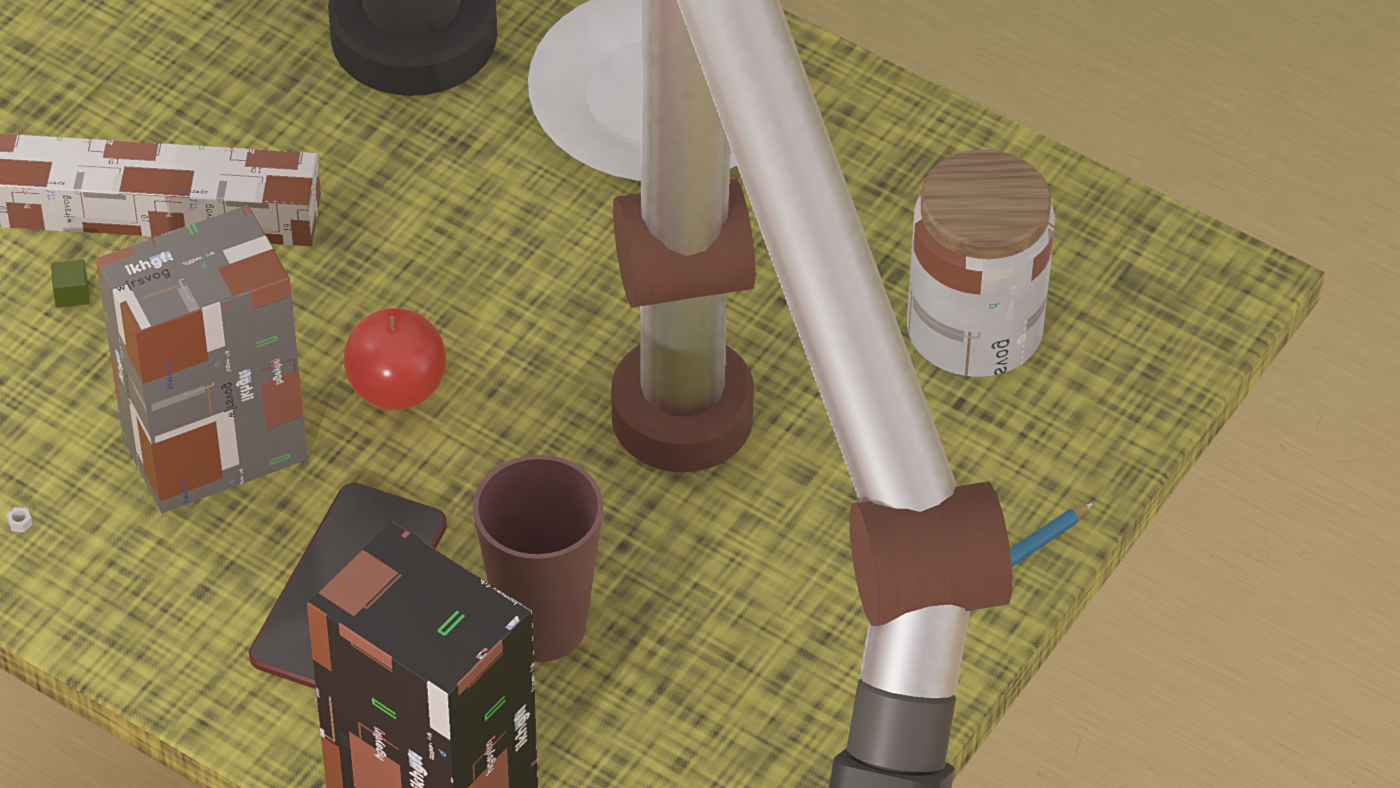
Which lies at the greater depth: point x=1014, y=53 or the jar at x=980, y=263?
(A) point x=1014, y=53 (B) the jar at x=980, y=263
A

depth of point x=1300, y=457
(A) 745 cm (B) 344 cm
B

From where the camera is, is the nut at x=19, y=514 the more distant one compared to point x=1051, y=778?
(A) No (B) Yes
A

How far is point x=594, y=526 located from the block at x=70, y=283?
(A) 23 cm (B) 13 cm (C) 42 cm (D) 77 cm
C

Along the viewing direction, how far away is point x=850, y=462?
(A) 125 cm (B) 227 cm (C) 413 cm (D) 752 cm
B

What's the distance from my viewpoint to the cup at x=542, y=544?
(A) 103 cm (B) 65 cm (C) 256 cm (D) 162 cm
C

